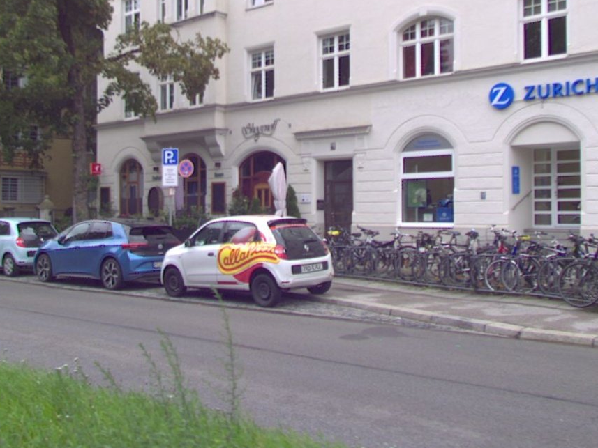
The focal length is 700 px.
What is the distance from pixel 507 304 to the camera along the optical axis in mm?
12448

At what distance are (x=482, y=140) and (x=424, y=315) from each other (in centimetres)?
1074

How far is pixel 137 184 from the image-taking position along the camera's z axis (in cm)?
3022

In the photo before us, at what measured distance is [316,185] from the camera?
78.7ft

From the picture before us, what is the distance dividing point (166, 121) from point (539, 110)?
14870 mm

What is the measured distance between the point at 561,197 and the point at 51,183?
101 ft

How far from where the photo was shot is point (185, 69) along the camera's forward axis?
20.5m

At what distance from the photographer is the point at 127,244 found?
1488cm

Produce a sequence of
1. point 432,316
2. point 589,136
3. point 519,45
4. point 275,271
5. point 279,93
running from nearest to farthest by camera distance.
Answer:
point 432,316
point 275,271
point 589,136
point 519,45
point 279,93

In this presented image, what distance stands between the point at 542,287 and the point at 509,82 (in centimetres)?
948

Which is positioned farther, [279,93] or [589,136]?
[279,93]

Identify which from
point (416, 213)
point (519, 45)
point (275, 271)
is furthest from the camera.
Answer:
point (416, 213)

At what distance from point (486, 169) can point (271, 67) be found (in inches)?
484

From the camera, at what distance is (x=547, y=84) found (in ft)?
62.3

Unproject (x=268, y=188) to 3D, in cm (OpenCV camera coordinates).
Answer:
(-115, -127, 2550)

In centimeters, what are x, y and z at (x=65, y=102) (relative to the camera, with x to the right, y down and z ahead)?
(-765, -390, 2228)

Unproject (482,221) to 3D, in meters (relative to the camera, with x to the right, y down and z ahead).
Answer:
(5.21, -0.07, 20.17)

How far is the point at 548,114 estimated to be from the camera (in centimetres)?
1902

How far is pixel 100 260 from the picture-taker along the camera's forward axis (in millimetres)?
15304

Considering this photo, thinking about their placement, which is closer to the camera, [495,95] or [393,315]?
[393,315]

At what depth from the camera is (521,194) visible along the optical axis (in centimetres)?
2022

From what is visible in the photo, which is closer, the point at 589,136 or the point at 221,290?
the point at 221,290

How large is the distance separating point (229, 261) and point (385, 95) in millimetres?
11251
